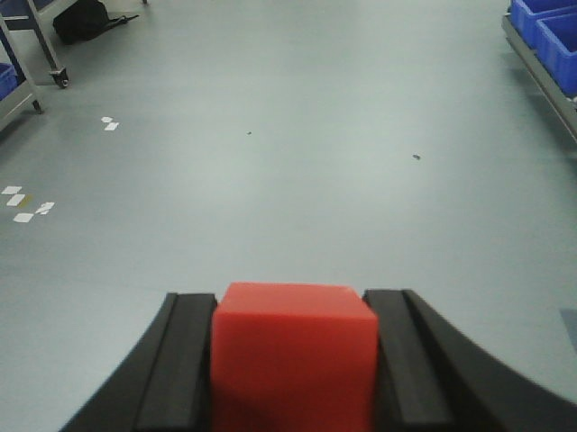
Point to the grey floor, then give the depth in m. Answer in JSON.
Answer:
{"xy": [316, 135], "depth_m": 1.871}

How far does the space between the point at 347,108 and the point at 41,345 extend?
1539 millimetres

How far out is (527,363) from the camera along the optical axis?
45.98 inches

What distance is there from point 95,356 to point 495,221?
1.286 meters

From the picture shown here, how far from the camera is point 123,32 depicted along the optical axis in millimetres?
3677

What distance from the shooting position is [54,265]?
147.3 centimetres

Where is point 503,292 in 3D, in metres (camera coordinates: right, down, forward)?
(0.633, 0.270, 1.320)

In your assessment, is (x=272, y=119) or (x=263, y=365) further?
(x=272, y=119)

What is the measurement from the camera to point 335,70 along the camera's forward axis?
8.873ft

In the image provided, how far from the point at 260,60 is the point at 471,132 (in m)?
1.382

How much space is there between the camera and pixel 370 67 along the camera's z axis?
263.1 cm

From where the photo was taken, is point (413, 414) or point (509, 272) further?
point (509, 272)

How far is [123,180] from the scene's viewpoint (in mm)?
1725

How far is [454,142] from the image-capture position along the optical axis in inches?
75.15

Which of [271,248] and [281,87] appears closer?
[271,248]

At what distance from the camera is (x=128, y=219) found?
1532mm

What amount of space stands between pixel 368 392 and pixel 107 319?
135.7cm

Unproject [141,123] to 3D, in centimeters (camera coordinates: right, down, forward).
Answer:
(-74.4, -39.7, 228.4)

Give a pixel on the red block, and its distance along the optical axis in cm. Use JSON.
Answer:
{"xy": [293, 361], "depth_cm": 8.8}
